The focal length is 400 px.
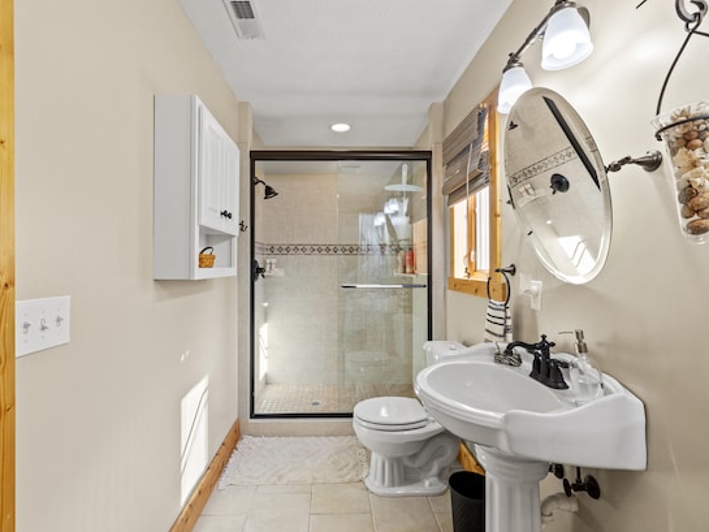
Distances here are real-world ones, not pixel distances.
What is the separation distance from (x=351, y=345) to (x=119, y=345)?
2246 millimetres

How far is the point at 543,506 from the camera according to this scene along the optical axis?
146cm

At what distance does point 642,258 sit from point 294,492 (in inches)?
80.2

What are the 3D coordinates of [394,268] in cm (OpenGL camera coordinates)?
(33, -2, -328)

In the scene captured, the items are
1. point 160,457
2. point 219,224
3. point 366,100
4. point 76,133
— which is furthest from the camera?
point 366,100

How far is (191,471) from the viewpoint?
1950mm

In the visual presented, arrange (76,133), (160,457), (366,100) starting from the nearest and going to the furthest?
(76,133) < (160,457) < (366,100)

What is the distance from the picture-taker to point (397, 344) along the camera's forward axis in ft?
10.8

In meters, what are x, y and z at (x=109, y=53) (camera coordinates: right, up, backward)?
(-0.76, 0.66, -1.20)

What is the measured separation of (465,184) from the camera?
97.2 inches

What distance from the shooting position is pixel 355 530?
1.94 m

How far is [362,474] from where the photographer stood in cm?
242

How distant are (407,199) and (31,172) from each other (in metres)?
2.65

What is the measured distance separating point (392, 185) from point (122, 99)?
7.38 ft

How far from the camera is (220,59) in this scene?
2.31 m

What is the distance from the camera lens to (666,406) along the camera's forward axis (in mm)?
1067

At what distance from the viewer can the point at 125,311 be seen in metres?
1.32

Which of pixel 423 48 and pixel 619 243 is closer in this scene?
pixel 619 243

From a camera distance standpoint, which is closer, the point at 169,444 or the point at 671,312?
the point at 671,312

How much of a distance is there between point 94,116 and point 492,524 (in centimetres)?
184

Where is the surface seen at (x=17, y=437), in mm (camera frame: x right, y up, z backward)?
(-750, -382, -857)

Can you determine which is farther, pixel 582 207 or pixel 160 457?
pixel 160 457

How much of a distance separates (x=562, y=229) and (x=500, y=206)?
59 centimetres
